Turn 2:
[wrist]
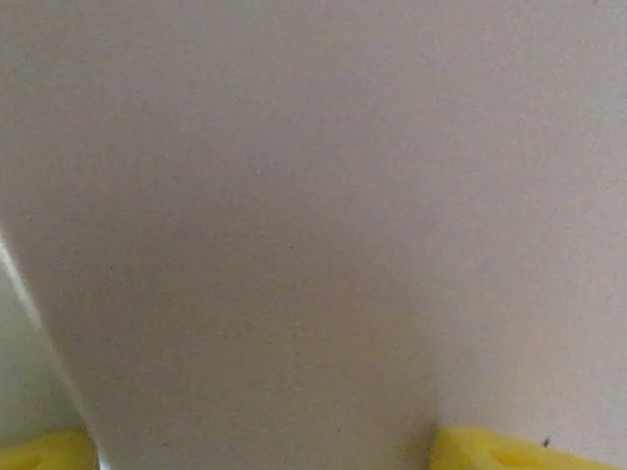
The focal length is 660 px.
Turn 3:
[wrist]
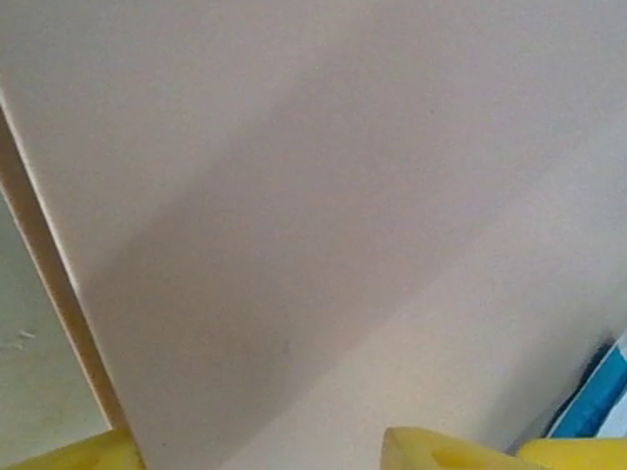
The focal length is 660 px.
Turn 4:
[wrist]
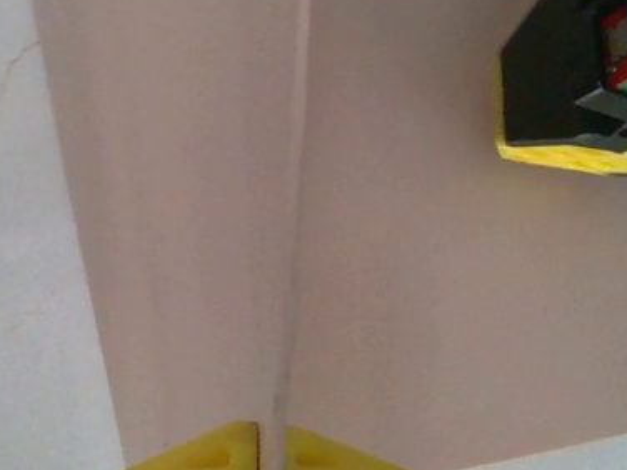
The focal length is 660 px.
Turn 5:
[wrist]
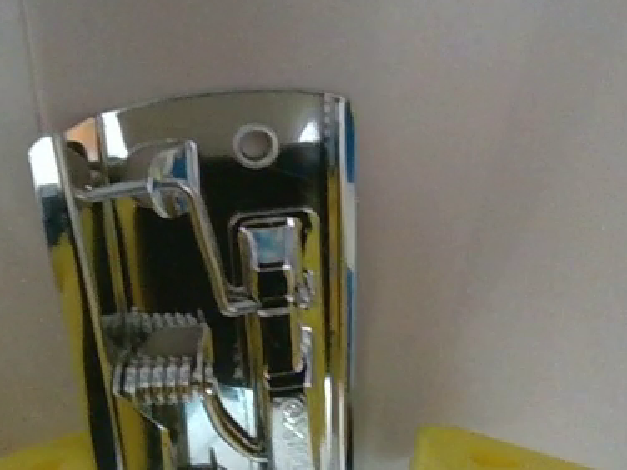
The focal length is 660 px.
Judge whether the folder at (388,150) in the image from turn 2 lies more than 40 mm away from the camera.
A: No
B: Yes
B
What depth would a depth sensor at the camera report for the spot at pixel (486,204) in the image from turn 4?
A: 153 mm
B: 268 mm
B
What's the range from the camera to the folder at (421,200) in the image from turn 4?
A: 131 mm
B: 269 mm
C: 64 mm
B
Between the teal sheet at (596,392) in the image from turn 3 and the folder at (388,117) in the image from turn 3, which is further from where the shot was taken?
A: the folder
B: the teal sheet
B
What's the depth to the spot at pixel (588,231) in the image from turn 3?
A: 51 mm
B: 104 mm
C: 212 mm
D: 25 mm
C
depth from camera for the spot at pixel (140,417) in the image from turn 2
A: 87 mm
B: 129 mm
A
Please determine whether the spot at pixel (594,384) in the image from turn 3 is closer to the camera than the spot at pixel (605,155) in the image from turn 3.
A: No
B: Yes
A
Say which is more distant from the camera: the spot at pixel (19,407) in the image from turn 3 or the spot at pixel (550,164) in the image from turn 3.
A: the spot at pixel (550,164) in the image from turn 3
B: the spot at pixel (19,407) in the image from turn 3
A
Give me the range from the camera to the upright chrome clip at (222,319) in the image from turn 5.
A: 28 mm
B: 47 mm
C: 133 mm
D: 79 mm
D
